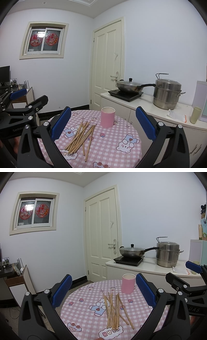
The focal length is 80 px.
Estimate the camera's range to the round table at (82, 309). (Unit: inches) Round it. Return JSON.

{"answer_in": 12}

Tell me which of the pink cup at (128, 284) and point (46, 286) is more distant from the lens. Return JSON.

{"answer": "point (46, 286)"}

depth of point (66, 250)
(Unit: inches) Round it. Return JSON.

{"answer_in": 61}

